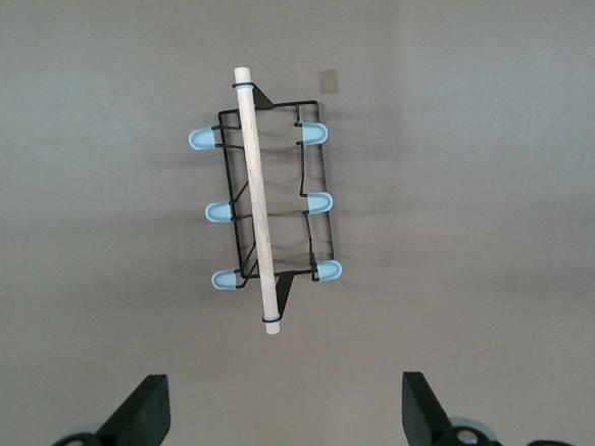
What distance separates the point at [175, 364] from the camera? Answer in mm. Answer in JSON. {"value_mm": 596}
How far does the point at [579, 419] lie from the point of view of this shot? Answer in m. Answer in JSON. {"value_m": 0.57}
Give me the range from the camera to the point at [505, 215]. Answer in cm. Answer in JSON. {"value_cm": 53}
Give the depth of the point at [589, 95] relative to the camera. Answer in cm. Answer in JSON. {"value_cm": 49}
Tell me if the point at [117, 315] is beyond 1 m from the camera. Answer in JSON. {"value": false}
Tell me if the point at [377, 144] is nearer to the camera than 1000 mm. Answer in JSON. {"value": true}
